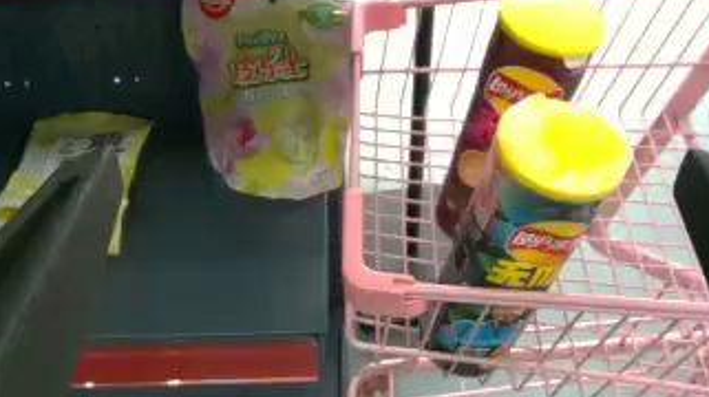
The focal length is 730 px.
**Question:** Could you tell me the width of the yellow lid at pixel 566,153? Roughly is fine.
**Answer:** 7 cm

